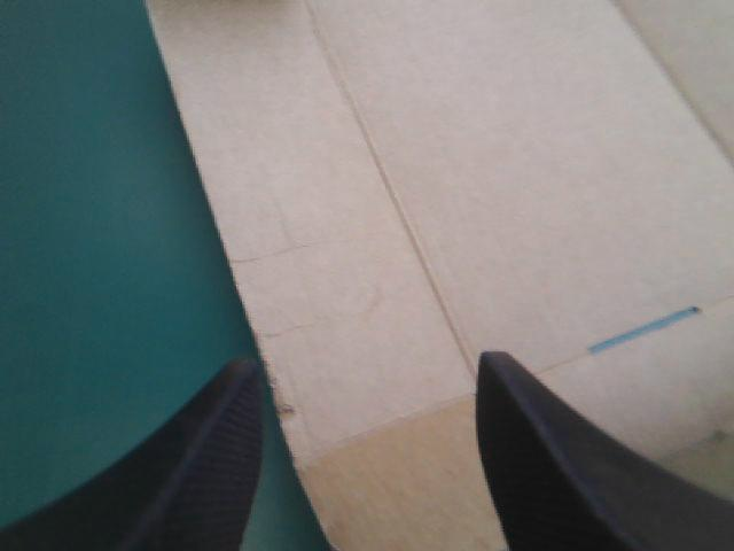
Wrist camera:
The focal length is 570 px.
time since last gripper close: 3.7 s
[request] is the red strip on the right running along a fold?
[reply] The strip is blue, not red, and it lies close to a crease.
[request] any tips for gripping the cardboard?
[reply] Pinch a free edge gently, avoid crushing it.
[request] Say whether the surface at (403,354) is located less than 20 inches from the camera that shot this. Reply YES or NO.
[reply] YES
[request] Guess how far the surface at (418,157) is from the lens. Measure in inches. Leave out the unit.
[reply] 13.1
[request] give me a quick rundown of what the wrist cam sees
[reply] A piece of creased, light tan cardboard, maybe an opened-out box, lies on a dark teal surface. Two dark, blurry gripper fingers stick up from the bottom of the frame. There's also a thin blue strip lying on the right side of the cardboard.
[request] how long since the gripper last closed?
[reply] 3.7 s
